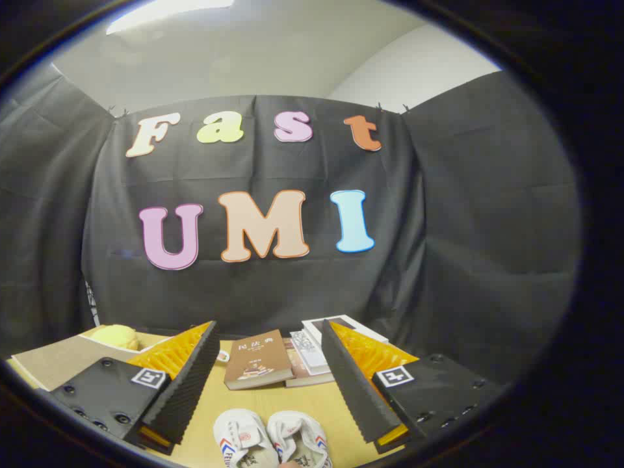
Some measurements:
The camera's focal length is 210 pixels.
Length of the straight line joining the spot at (354, 149) and the spot at (442, 158)? Measure in centimetres. Just the number.
46.1
Relative to the camera, is the spot at (442, 158) nearer than the spot at (378, 145)? Answer yes or no.
Yes
The spot at (390, 335) is how far from the camera? Measure in centimetres. Just the number.
89.3
Camera distance of the spot at (354, 149)? Measure in centimetres. Just the number.
99.6
I want to know how far the spot at (372, 145) is from the camera. Measure in centimetres. Just the number.
100.6
